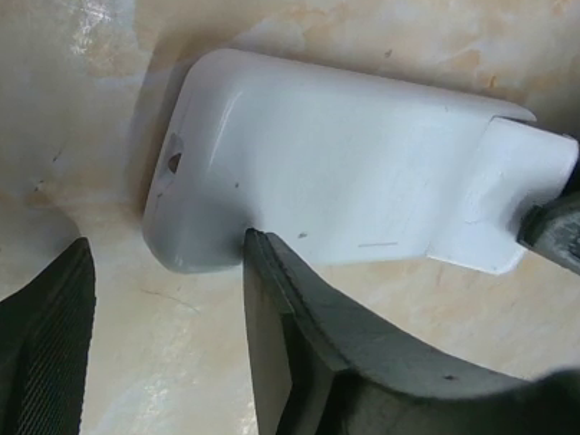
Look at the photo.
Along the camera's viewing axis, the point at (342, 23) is 161mm out.
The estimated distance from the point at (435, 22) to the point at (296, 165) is 67mm.
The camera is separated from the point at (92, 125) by 130mm.
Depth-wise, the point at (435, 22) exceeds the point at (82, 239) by 43mm.
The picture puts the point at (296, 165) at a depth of 150mm.
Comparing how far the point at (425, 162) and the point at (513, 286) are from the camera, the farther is the point at (513, 286).
